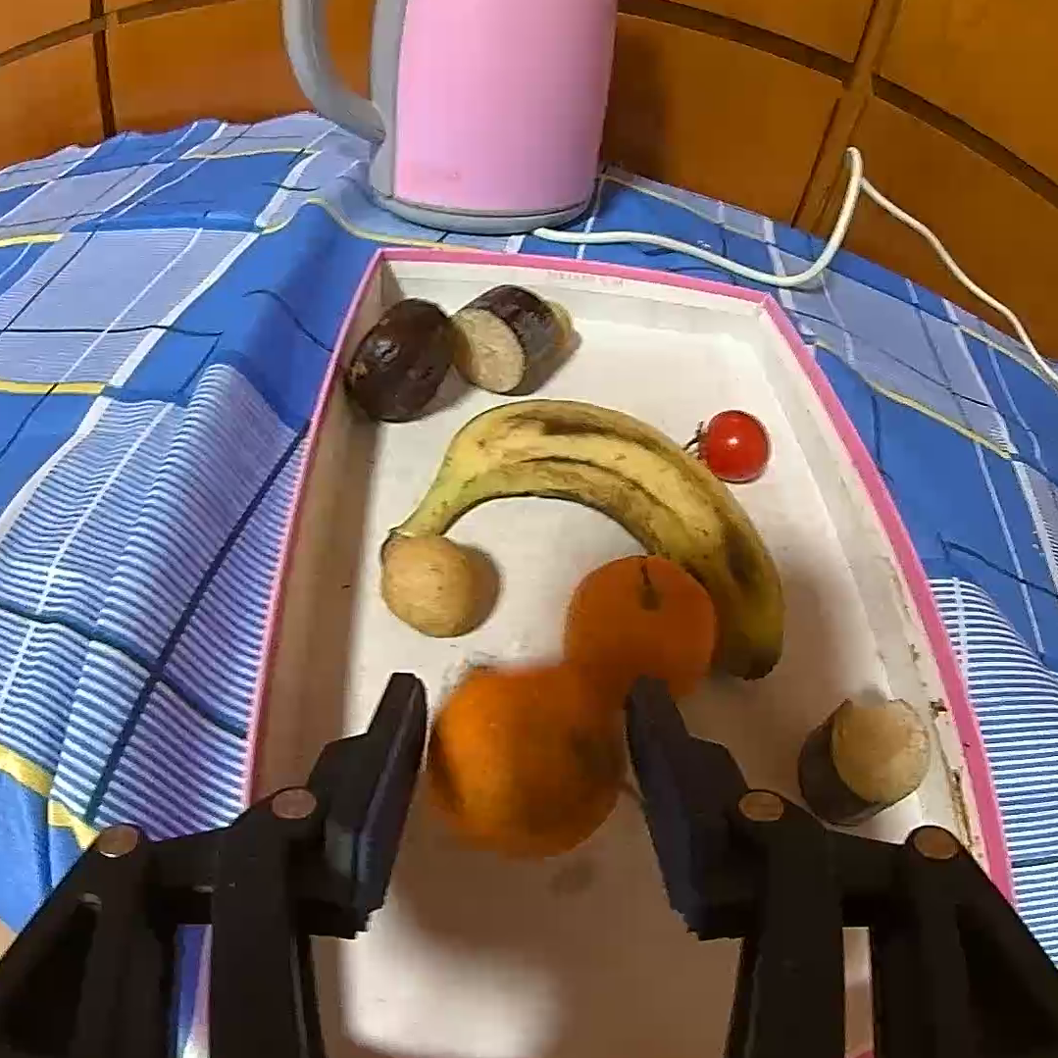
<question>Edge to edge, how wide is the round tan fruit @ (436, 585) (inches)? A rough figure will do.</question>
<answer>about 1 in</answer>
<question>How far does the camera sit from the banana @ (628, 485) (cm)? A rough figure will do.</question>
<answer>about 18 cm</answer>
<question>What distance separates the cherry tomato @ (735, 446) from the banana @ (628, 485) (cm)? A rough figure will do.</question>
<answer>about 5 cm</answer>
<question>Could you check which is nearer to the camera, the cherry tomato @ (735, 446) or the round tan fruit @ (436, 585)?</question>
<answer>the round tan fruit</answer>
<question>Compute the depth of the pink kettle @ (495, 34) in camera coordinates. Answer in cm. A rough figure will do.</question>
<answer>about 23 cm</answer>
